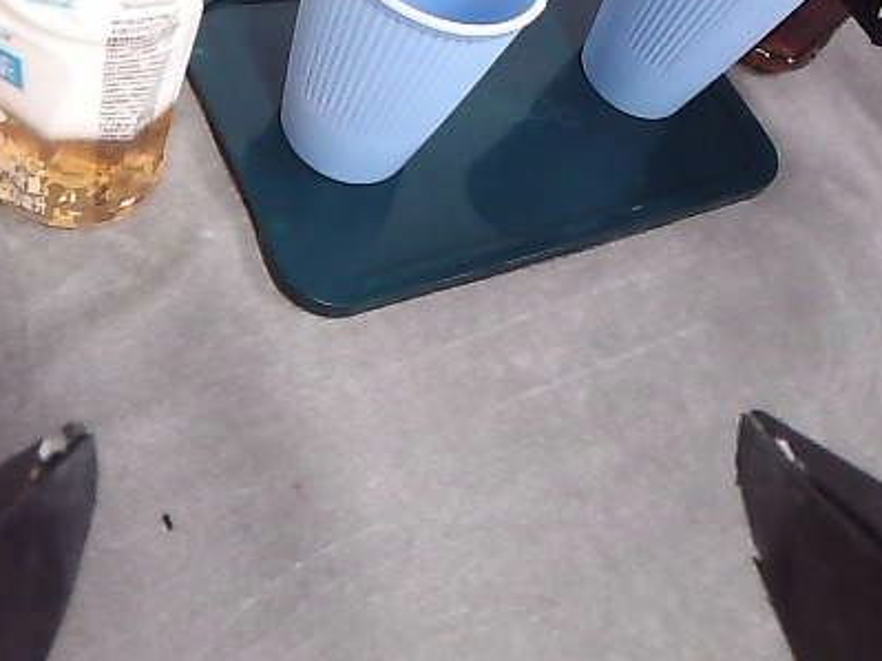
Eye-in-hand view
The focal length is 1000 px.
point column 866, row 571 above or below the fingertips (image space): below
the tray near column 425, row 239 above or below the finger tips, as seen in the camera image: above
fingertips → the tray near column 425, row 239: 27.6 cm
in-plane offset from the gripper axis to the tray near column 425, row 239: right: 0.1 cm; down: 8.1 cm
